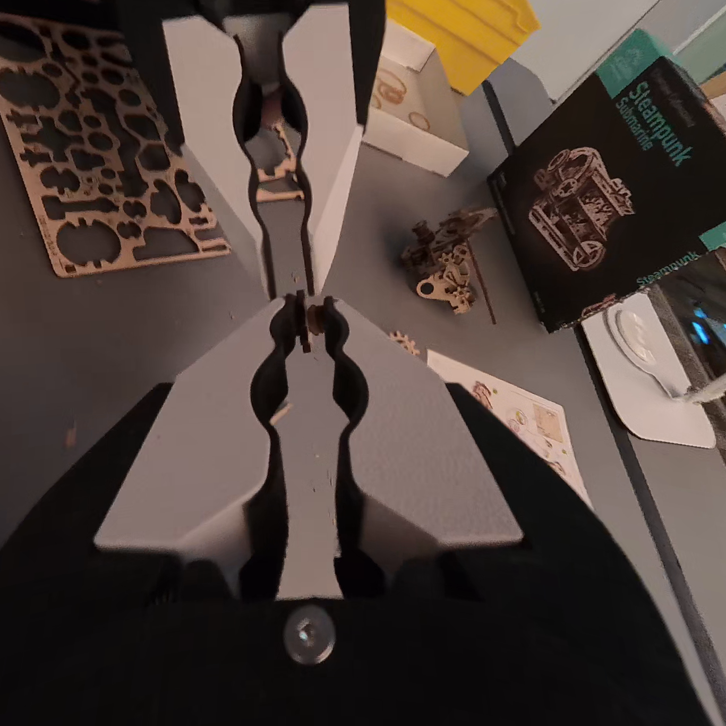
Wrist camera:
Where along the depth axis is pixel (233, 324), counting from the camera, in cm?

24.3 cm.

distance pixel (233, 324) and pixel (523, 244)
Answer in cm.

32.5 cm.

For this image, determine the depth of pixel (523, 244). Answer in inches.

17.5 in.

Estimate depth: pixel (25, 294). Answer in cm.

18.7 cm.

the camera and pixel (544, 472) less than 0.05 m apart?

No.

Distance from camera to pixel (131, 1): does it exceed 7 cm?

Yes.

